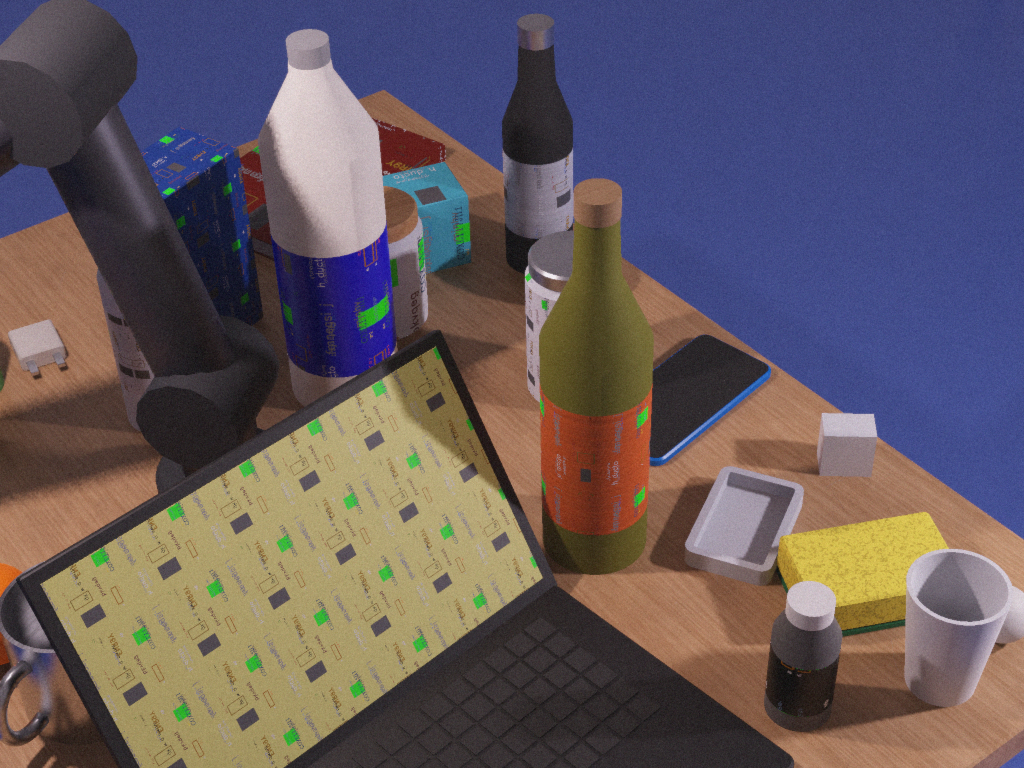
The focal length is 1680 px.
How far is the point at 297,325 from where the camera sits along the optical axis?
51.00 inches

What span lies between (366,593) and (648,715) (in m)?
0.199

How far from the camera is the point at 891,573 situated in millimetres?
1149

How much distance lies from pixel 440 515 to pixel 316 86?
12.41 inches

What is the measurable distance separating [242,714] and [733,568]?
14.33 inches

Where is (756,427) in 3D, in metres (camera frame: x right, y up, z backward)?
(0.192, -0.034, -1.320)

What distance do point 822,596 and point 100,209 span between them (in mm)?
520

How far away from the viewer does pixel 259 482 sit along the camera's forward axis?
1054 millimetres

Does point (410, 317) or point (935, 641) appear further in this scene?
point (410, 317)

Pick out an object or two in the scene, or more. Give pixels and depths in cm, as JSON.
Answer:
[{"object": "phone", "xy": [698, 392], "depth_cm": 134.1}, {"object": "bottle", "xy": [536, 146], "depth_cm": 139.5}]

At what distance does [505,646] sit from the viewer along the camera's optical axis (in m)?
1.136

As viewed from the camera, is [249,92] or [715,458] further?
[249,92]

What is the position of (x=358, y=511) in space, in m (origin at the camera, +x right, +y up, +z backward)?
(-0.100, -0.083, -1.093)

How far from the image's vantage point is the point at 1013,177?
3.228 metres

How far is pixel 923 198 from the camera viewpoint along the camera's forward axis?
3.181 m

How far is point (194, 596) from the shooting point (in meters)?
1.025

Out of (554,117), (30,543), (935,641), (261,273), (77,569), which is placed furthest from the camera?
(261,273)

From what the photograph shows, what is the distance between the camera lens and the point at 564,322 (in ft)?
3.555
